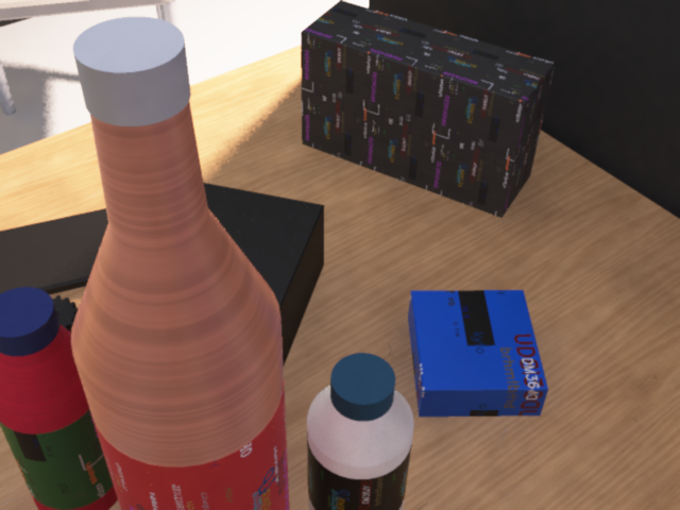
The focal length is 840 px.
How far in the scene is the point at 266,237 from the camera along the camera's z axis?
534mm

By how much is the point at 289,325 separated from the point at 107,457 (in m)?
0.21

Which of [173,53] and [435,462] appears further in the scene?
[435,462]

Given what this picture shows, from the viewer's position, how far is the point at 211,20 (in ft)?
7.52

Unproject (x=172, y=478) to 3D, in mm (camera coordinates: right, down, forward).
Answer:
(-62, 83, 313)

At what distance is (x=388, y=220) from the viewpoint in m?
0.63

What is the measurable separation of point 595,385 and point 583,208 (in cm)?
17.1

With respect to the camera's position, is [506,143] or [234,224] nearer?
[234,224]

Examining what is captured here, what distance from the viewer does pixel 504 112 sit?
579mm

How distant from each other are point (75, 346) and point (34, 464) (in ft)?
0.49

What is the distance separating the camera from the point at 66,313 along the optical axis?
1.743 feet

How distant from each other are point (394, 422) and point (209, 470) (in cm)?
11.2

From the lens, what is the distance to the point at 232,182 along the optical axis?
66.3 cm

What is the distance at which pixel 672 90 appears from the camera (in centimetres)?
61.1

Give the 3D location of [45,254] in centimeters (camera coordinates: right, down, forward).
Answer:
(-20.6, 0.0, 58.9)

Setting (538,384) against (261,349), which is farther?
(538,384)

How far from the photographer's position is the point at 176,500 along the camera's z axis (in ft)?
1.06
